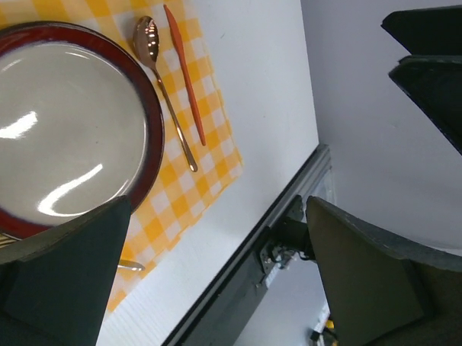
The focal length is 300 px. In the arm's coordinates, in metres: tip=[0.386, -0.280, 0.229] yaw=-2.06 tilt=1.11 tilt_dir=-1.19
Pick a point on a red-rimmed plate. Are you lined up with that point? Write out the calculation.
Red-rimmed plate: pixel (69, 125)
Where the gripper would land if lowered vertically: (45, 168)
Gap right in the picture ~ 0.025 m
Gap up in the picture ~ 0.039 m
Picture right, in the arm's axes = (cos(yaw), sin(yaw)) = (cos(-2.06), sin(-2.06)) = (-0.470, -0.883)
Picture up, in the arm's axes = (-sin(yaw), cos(yaw)) = (0.883, -0.470)
Move = gap right * picture right + gap up * picture up = 0.025 * (-0.470, -0.883) + 0.039 * (0.883, -0.470) = (0.023, -0.040) m
Target = tip + move = (0.386, -0.280) + (0.023, -0.040) = (0.409, -0.320) m
Length of the move = sqrt(0.023**2 + (-0.040)**2) = 0.046 m
Lined up (within 0.02 m)? 0.046 >= 0.02, so no
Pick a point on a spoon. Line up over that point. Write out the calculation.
Spoon: pixel (145, 35)
Where the gripper would land if lowered vertically: (45, 168)
Gap right in the picture ~ 0.103 m
Gap up in the picture ~ 0.136 m
Picture right, in the arm's axes = (cos(yaw), sin(yaw)) = (cos(-2.06), sin(-2.06)) = (-0.470, -0.883)
Picture up, in the arm's axes = (-sin(yaw), cos(yaw)) = (0.883, -0.470)
Move = gap right * picture right + gap up * picture up = 0.103 * (-0.470, -0.883) + 0.136 * (0.883, -0.470) = (0.072, -0.155) m
Target = tip + move = (0.386, -0.280) + (0.072, -0.155) = (0.458, -0.435) m
Length of the move = sqrt(0.072**2 + (-0.155)**2) = 0.171 m
Lined up already (within 0.02 m)? 0.171 >= 0.02, so no
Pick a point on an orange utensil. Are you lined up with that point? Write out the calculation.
Orange utensil: pixel (176, 36)
Where the gripper would land if lowered vertically: (45, 168)
Gap right in the picture ~ 0.164 m
Gap up in the picture ~ 0.151 m
Picture right, in the arm's axes = (cos(yaw), sin(yaw)) = (cos(-2.06), sin(-2.06)) = (-0.470, -0.883)
Picture up, in the arm's axes = (-sin(yaw), cos(yaw)) = (0.883, -0.470)
Move = gap right * picture right + gap up * picture up = 0.164 * (-0.470, -0.883) + 0.151 * (0.883, -0.470) = (0.056, -0.216) m
Target = tip + move = (0.386, -0.280) + (0.056, -0.216) = (0.442, -0.496) m
Length of the move = sqrt(0.056**2 + (-0.216)**2) = 0.223 m
Lined up (within 0.02 m)? 0.223 >= 0.02, so no
